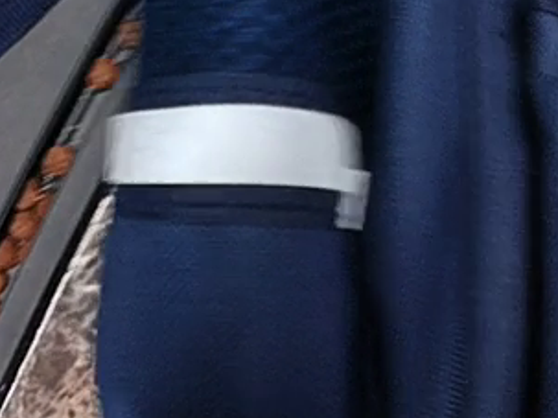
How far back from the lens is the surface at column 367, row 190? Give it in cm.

Looks like 9.6 centimeters.

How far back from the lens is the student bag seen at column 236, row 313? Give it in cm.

Looks like 8.5 centimeters.

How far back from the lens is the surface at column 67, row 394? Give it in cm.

Looks like 14.7 centimeters.

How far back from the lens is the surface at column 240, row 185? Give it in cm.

Looks like 8.8 centimeters.

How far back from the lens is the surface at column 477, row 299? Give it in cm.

Looks like 9.7 centimeters.

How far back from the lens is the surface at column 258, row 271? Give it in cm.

Looks like 8.6 centimeters.

